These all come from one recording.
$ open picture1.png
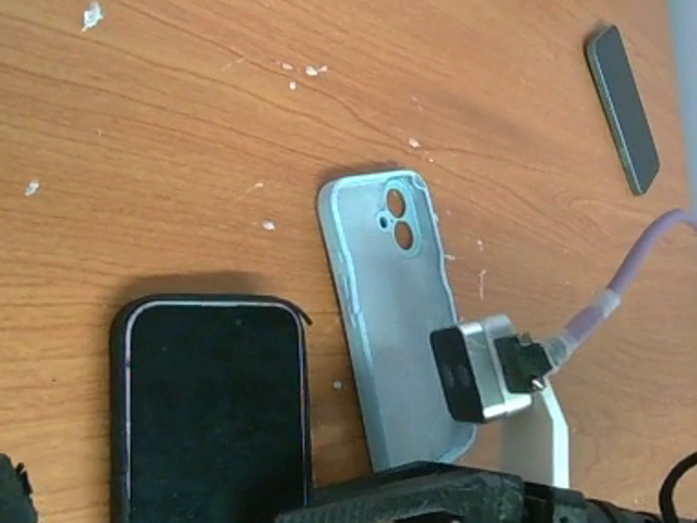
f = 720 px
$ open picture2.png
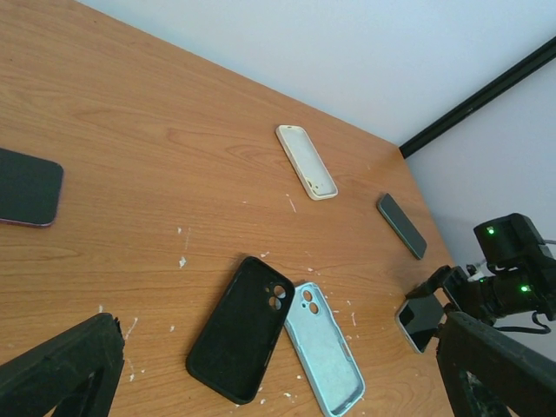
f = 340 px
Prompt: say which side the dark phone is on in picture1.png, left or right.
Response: Left

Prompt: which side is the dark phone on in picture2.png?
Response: Left

